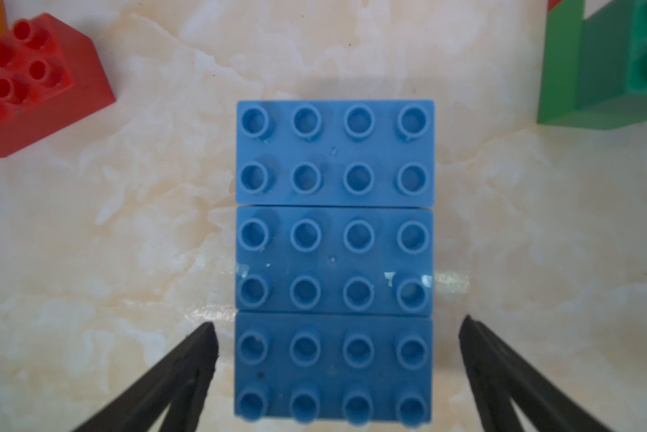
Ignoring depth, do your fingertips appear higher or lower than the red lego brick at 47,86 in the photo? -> lower
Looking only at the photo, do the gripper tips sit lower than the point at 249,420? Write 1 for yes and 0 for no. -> 0
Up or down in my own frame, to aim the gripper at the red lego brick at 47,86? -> up
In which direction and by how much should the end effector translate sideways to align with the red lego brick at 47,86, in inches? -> left: 5 in
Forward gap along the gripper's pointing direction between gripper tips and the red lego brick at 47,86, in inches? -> 2 in
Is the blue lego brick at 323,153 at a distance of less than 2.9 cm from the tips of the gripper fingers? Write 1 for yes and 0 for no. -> 0
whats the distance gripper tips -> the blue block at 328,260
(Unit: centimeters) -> 4 cm
